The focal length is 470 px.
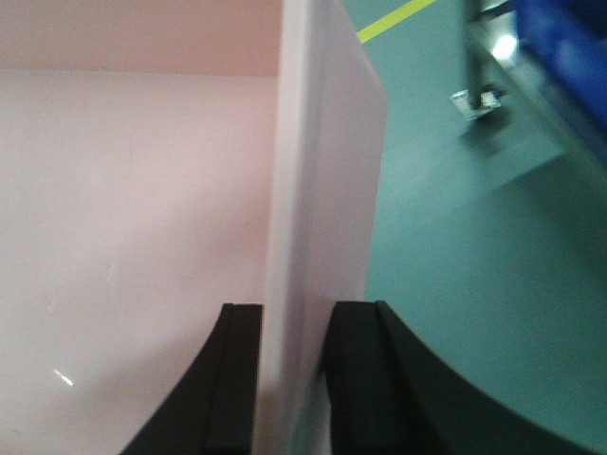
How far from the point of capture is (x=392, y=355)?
0.091 metres

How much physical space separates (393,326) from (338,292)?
2.6 centimetres

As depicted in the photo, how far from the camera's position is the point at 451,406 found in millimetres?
72

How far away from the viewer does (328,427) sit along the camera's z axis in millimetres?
123

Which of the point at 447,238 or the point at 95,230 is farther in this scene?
the point at 447,238

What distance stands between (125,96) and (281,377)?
17.1cm

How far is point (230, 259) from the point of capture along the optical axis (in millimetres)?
202

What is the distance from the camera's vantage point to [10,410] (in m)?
0.196

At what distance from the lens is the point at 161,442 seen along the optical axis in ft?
0.221

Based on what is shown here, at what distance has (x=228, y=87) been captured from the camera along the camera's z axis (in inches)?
8.09

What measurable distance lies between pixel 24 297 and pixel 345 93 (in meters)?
0.170

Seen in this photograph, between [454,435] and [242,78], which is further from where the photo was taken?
[242,78]

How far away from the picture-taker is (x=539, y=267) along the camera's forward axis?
1111mm

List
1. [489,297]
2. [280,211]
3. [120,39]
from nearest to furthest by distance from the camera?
1. [280,211]
2. [120,39]
3. [489,297]

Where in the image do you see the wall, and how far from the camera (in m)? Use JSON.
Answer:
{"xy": [318, 171], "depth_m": 0.106}

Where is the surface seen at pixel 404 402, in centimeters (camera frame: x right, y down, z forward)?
(1.7, 3.2, 8.0)

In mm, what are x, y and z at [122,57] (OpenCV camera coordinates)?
(-75, -64, 196)

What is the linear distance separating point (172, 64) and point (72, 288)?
0.106m
